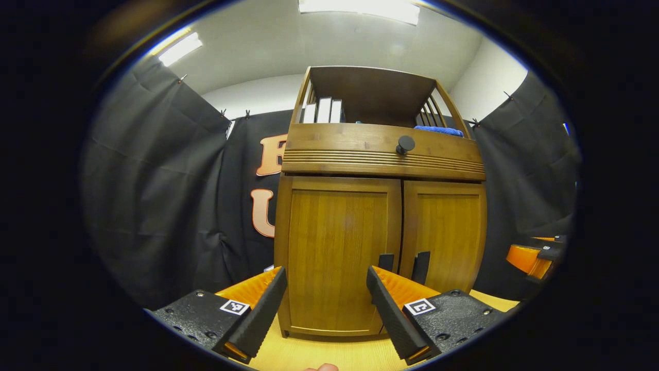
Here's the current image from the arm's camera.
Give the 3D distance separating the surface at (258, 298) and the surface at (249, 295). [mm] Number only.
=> 6
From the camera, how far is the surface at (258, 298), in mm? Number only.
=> 70
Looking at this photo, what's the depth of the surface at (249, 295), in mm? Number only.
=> 69
